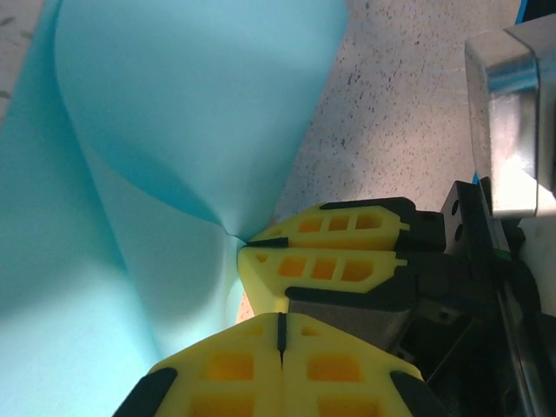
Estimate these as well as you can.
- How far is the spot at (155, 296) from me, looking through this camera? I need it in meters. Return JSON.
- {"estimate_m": 0.115}
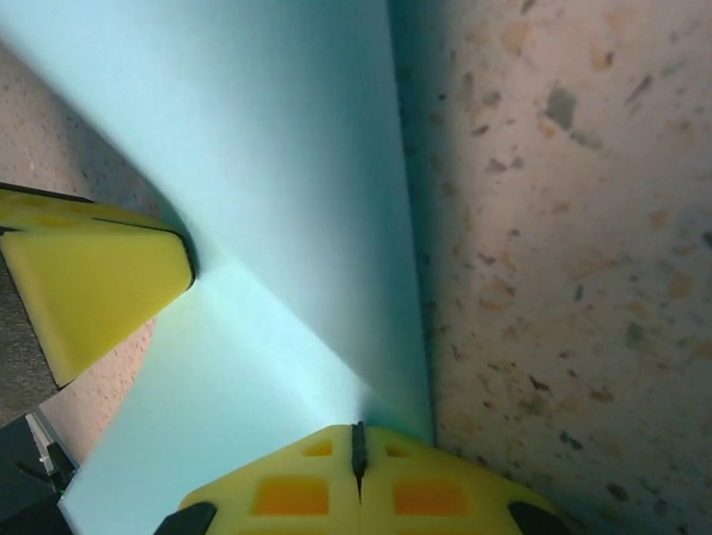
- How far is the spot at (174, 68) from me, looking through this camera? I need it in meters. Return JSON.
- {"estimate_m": 0.101}
